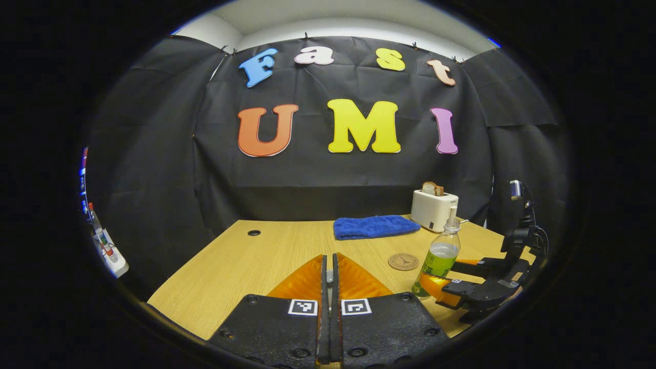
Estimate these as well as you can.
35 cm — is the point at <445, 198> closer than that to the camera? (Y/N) N.
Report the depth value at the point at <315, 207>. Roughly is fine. Somewhere near 71 cm.
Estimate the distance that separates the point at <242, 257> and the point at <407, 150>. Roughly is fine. Around 81 cm, point to point.
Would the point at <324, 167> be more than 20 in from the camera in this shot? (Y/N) Y.
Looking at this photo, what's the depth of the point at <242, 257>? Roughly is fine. 40 cm, roughly.
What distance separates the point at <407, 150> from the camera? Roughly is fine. Around 68 cm.
